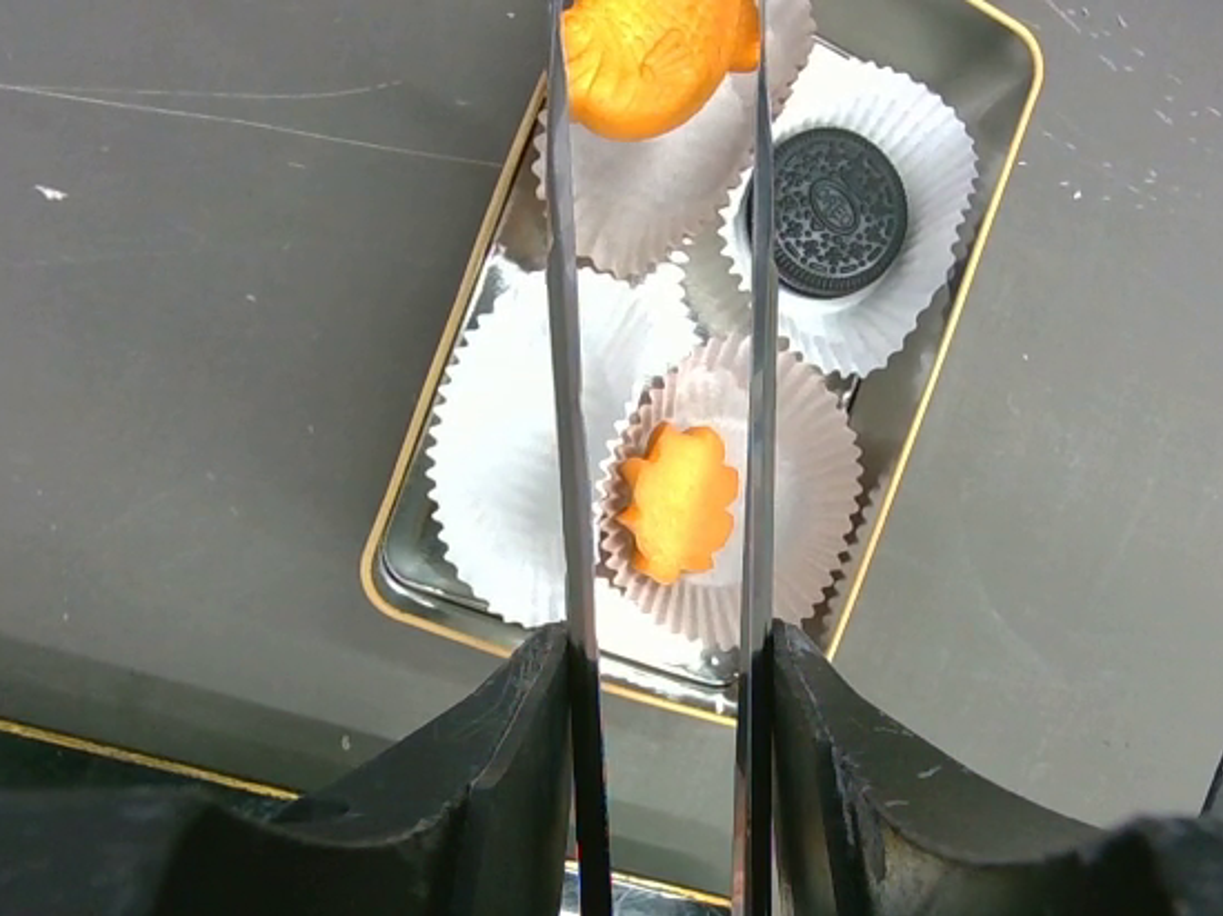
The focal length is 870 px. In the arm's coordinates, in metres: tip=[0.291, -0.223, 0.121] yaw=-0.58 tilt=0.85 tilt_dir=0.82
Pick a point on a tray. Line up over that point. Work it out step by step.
Tray: at (957, 45)
Going straight down, the gripper lands at: (614, 595)
Gap right in the image: about 0.089 m
Gap up in the image: about 0.145 m
Image right, in the arm's axes = (cos(yaw), sin(yaw)) = (cos(-0.58), sin(-0.58)) = (0.836, -0.548)
Image up, in the arm's axes = (-sin(yaw), cos(yaw)) = (0.548, 0.836)
Move = gap right * image right + gap up * image up = 0.089 * (0.836, -0.548) + 0.145 * (0.548, 0.836) = (0.154, 0.072) m
New position = tip + move = (0.291, -0.223) + (0.154, 0.072) = (0.445, -0.151) m
Length of the move = sqrt(0.154^2 + 0.072^2) = 0.170 m
Lined up before the move (within 0.02 m)? 0.170 >= 0.02, so no
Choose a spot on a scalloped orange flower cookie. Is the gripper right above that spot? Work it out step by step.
Scalloped orange flower cookie: at (681, 483)
Going straight down, the gripper lands at: (614, 595)
Gap right in the image: about 0.018 m
Gap up in the image: about 0.030 m
Image right, in the arm's axes = (cos(yaw), sin(yaw)) = (cos(-0.58), sin(-0.58)) = (0.836, -0.548)
Image up, in the arm's axes = (-sin(yaw), cos(yaw)) = (0.548, 0.836)
Move = gap right * image right + gap up * image up = 0.018 * (0.836, -0.548) + 0.030 * (0.548, 0.836) = (0.031, 0.015) m
New position = tip + move = (0.291, -0.223) + (0.031, 0.015) = (0.322, -0.208) m
Length of the move = sqrt(0.031^2 + 0.015^2) = 0.034 m
Lined up (within 0.02 m)? 0.034 >= 0.02, so no
